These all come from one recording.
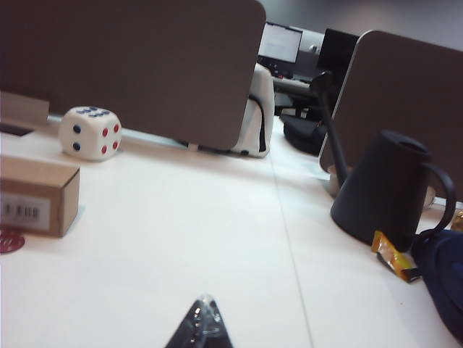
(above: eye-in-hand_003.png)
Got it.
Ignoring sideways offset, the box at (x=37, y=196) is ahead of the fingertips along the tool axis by 0.236 metres.
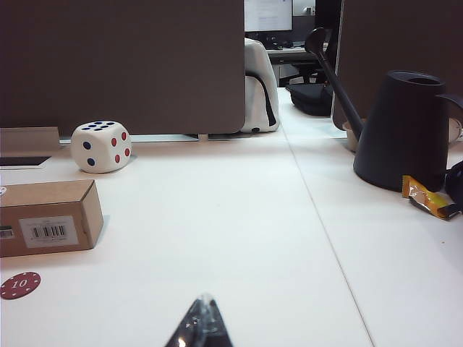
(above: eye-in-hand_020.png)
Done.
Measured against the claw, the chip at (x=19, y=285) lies left.
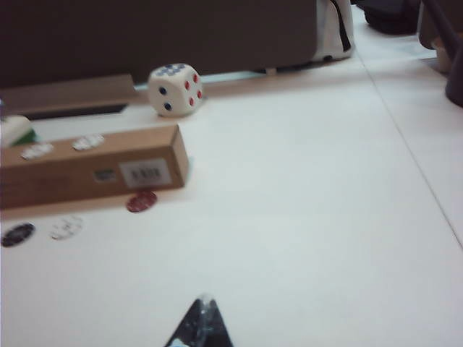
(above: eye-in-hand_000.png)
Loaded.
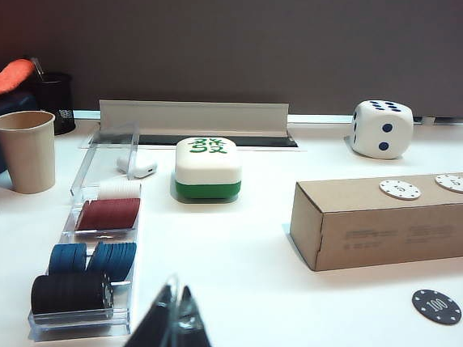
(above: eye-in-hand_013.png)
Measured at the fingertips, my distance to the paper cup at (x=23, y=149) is 0.430 metres.
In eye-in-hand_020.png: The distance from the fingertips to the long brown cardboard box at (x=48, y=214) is 0.355 metres.
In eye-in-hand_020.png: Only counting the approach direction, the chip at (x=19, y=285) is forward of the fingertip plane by 0.168 metres.
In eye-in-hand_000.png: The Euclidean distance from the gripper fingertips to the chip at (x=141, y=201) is 0.348 metres.
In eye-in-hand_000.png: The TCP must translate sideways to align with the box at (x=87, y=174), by 0.190 metres left.
